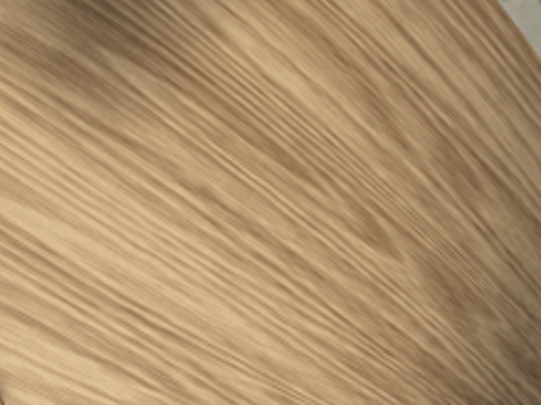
Prompt: Is the spot at <166, 144> or the spot at <475, 393> the nearer one?
Response: The spot at <166, 144>.

Prompt: Work out how far the spot at <337, 174> is from the camera's viewpoint.
Response: 18.4 centimeters.

Prompt: Camera-to-spot at <245, 137> range?
Response: 17.1 centimeters.

Prompt: What distance is the spot at <500, 28> from the camera at?
Response: 18.5 centimeters.

Prompt: Please give distance of the spot at <475, 393> from the spot at <500, 28>.
Response: 13.6 centimeters.

Prompt: Give me the range from the camera to the spot at <426, 342>.
Response: 22.3 centimeters.

